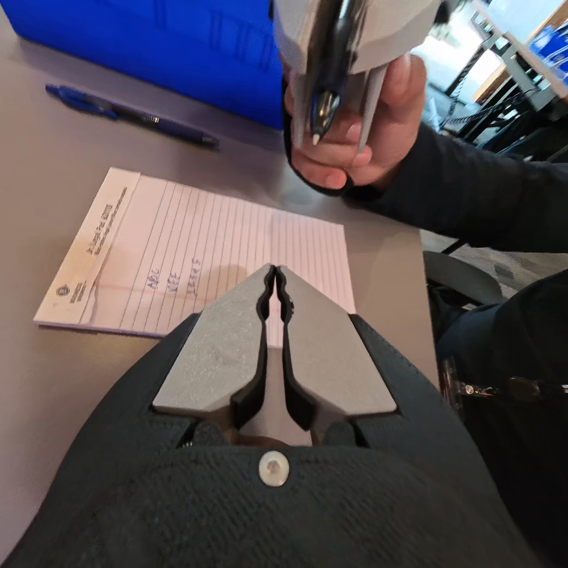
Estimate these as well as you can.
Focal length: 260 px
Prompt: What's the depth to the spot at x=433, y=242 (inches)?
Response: ~66.1 inches.

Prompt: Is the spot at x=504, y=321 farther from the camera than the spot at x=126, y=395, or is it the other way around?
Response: The spot at x=504, y=321.

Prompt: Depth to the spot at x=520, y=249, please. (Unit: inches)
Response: ~13.7 inches.

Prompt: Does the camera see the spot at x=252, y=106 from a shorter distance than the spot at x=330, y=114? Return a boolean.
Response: False

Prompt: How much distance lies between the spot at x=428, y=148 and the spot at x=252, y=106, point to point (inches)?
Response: ~7.4 inches.

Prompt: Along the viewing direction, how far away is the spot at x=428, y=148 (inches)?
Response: ~9.9 inches.

